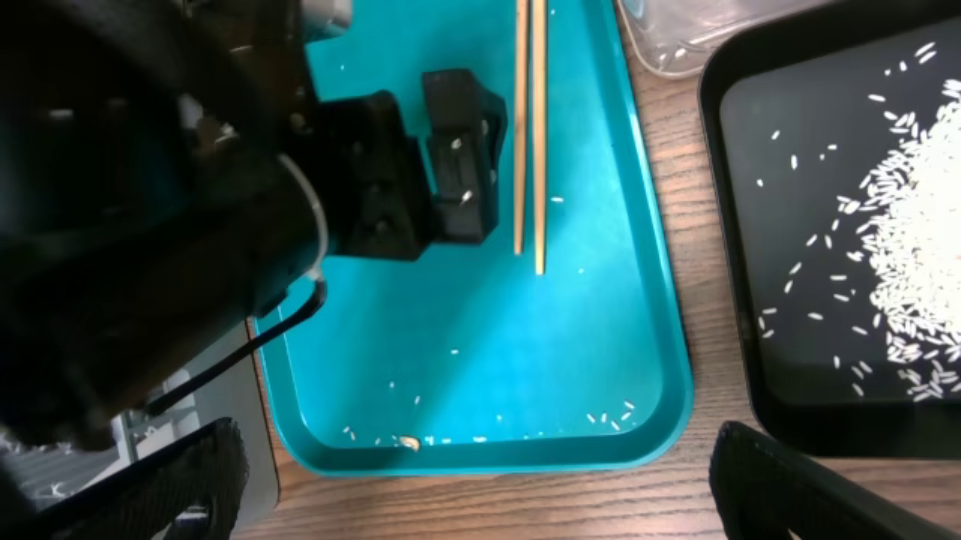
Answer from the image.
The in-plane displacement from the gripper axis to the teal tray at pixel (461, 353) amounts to 1cm left and 11cm down.
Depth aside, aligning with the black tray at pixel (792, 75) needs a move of 15cm right and 6cm up.
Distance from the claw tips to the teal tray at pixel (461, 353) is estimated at 22cm.
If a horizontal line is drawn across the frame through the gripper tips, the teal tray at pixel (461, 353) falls above it.
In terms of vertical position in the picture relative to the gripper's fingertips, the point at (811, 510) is further down.
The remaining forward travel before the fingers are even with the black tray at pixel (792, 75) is 18cm.
